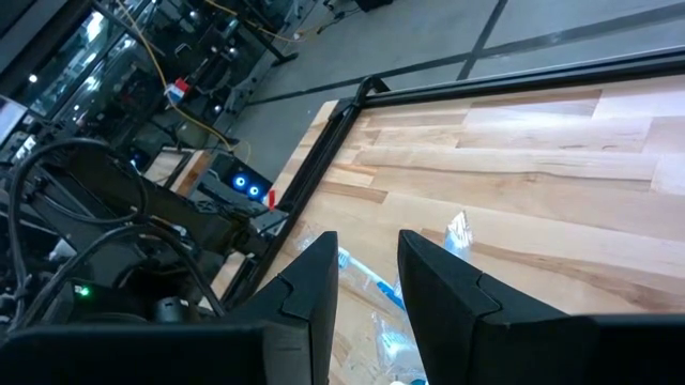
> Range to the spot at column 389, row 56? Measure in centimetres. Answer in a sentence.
I'd estimate 284.9 centimeters.
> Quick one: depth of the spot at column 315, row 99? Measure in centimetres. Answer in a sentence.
The depth is 335.2 centimeters.
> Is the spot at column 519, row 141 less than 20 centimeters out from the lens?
No
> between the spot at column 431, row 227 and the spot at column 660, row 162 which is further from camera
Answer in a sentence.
My answer is the spot at column 431, row 227.
